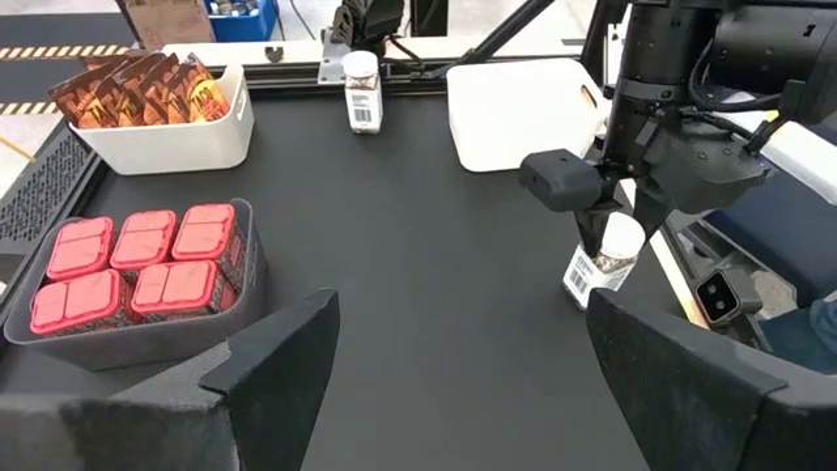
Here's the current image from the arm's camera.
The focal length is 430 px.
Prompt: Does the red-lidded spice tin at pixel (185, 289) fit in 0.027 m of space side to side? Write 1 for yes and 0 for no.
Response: 0

